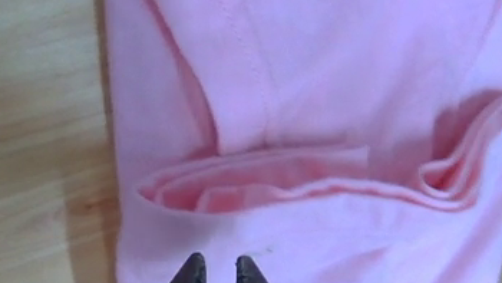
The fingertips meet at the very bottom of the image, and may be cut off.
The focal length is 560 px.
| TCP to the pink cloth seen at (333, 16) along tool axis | 7.7 centimeters. |
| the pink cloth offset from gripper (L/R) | Right by 3.6 centimeters. |
